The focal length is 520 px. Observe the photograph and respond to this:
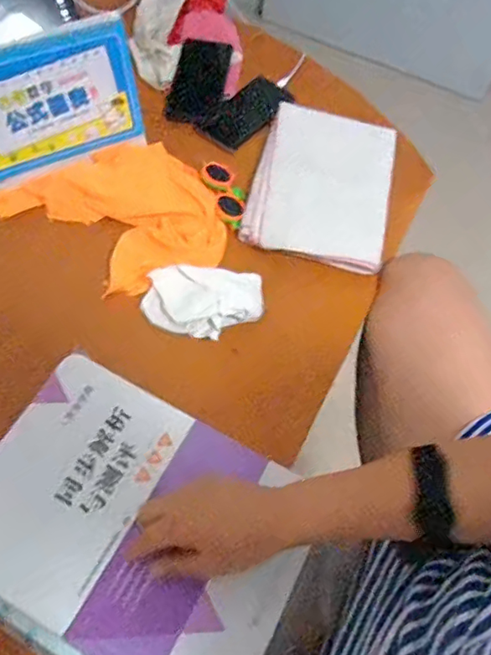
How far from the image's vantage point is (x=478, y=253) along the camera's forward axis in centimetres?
54.5

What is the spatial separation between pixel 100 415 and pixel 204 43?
1.927 feet

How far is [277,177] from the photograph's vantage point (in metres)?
0.669

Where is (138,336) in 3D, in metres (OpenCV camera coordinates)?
(-0.123, 0.010, 0.605)

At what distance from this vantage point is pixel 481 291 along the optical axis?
55.2cm

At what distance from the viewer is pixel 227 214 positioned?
0.665 m

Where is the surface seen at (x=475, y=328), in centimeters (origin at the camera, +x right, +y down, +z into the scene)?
(24.9, 0.1, 56.6)

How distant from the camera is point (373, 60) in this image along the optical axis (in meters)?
0.811

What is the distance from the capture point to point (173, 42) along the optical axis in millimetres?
780

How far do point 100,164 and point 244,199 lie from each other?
191mm

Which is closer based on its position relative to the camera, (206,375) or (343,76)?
(206,375)

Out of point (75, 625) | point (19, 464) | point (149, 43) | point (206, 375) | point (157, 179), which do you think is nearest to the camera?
point (75, 625)

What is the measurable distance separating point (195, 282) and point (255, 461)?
20.8cm

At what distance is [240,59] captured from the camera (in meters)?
0.795

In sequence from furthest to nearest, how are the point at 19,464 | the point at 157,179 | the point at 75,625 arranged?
the point at 157,179
the point at 19,464
the point at 75,625

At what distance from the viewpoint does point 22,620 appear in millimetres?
430

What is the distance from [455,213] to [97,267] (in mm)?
415

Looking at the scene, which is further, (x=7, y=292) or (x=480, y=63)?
(x=480, y=63)

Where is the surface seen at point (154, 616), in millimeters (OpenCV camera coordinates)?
(-74, 234, 424)

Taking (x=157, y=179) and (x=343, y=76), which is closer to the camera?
(x=157, y=179)

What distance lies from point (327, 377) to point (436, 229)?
21.2cm

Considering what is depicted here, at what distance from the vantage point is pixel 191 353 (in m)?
0.597

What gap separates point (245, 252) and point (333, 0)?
17.64 inches
